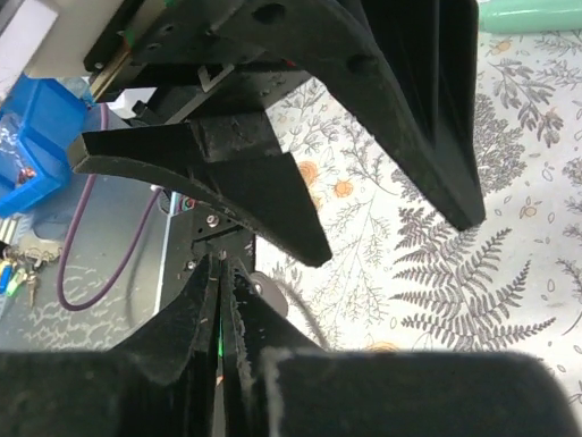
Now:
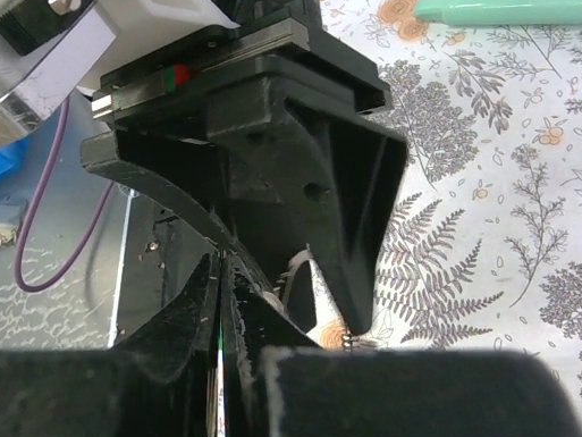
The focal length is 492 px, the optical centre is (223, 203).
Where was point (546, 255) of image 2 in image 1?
out of view
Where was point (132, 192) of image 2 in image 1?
[171, 210]
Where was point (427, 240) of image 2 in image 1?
[470, 261]
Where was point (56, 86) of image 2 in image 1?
moved
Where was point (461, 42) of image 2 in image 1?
[506, 51]
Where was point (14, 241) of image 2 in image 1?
[59, 258]
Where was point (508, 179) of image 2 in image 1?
[559, 196]
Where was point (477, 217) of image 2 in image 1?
[525, 237]
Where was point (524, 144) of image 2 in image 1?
[577, 158]
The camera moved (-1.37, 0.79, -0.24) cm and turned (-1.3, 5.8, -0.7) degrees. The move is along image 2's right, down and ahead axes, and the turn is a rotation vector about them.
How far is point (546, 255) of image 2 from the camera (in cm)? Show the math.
Same point in image 1: out of view, so can't triangulate
Depth by eye ≈ 33.6 cm
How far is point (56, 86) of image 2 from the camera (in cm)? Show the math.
Same point in image 1: it moved, so can't triangulate
Depth by eye ≈ 10.3 cm
